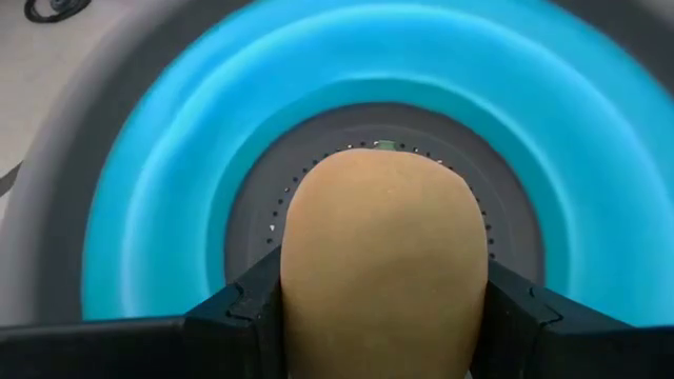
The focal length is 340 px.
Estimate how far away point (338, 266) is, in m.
0.063
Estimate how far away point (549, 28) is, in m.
0.117
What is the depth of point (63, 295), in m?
0.087
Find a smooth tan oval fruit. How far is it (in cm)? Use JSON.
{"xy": [384, 252], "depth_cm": 6.3}
